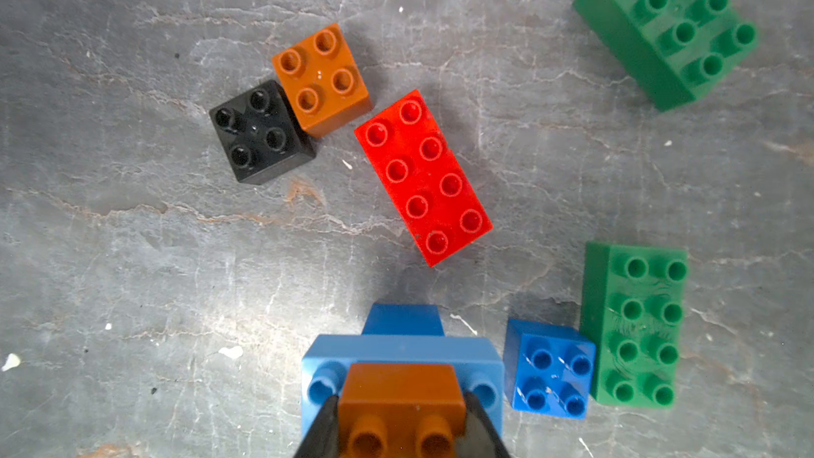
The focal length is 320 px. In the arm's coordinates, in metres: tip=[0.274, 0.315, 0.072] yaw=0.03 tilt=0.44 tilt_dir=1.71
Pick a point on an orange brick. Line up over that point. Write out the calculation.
Orange brick: pixel (398, 437)
Going straight down, the gripper lands at: (402, 409)
Error right in the image ≈ -0.001 m
Error up in the image ≈ 0.002 m
Image right, in the arm's axes = (cos(yaw), sin(yaw)) = (cos(0.03), sin(0.03)) = (1.000, 0.030)
Image up, in the arm's axes = (-sin(yaw), cos(yaw)) = (-0.030, 1.000)
Move = error right · image right + error up · image up = -0.001 · (1.000, 0.030) + 0.002 · (-0.030, 1.000) = (-0.001, 0.002) m
New position = tip + move = (0.274, 0.315) + (-0.001, 0.002) = (0.273, 0.317) m
Distance to move = √((-0.001)² + 0.002²) = 0.002 m
Lined up before moving (within 0.02 m)? 0.002 < 0.02, so yes
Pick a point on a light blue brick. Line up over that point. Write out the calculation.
Light blue brick: pixel (398, 350)
Going straight down, the gripper lands at: (402, 409)
Error right in the image ≈ -0.003 m
Error up in the image ≈ 0.011 m
Image right, in the arm's axes = (cos(yaw), sin(yaw)) = (cos(0.03), sin(0.03)) = (1.000, 0.030)
Image up, in the arm's axes = (-sin(yaw), cos(yaw)) = (-0.030, 1.000)
Move = error right · image right + error up · image up = -0.003 · (1.000, 0.030) + 0.011 · (-0.030, 1.000) = (-0.003, 0.011) m
New position = tip + move = (0.274, 0.315) + (-0.003, 0.011) = (0.271, 0.326) m
Distance to move = √((-0.003)² + 0.011²) = 0.011 m
Lined up before moving (within 0.02 m)? 0.011 < 0.02, so yes
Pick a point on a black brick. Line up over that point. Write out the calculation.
Black brick: pixel (259, 131)
Going straight down, the gripper lands at: (402, 409)
Error right in the image ≈ -0.063 m
Error up in the image ≈ 0.086 m
Image right, in the arm's axes = (cos(yaw), sin(yaw)) = (cos(0.03), sin(0.03)) = (1.000, 0.030)
Image up, in the arm's axes = (-sin(yaw), cos(yaw)) = (-0.030, 1.000)
Move = error right · image right + error up · image up = -0.063 · (1.000, 0.030) + 0.086 · (-0.030, 1.000) = (-0.066, 0.084) m
New position = tip + move = (0.274, 0.315) + (-0.066, 0.084) = (0.208, 0.399) m
Distance to move = √((-0.066)² + 0.084²) = 0.107 m
Lined up before moving (within 0.02 m)? 0.107 ≥ 0.02, so no
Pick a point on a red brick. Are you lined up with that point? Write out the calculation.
Red brick: pixel (422, 176)
Going straight down, the gripper lands at: (402, 409)
Error right in the image ≈ 0.005 m
Error up in the image ≈ 0.069 m
Image right, in the arm's axes = (cos(yaw), sin(yaw)) = (cos(0.03), sin(0.03)) = (1.000, 0.030)
Image up, in the arm's axes = (-sin(yaw), cos(yaw)) = (-0.030, 1.000)
Move = error right · image right + error up · image up = 0.005 · (1.000, 0.030) + 0.069 · (-0.030, 1.000) = (0.003, 0.069) m
New position = tip + move = (0.274, 0.315) + (0.003, 0.069) = (0.277, 0.384) m
Distance to move = √(0.003² + 0.069²) = 0.069 m
Lined up (within 0.02 m)? 0.069 ≥ 0.02, so no
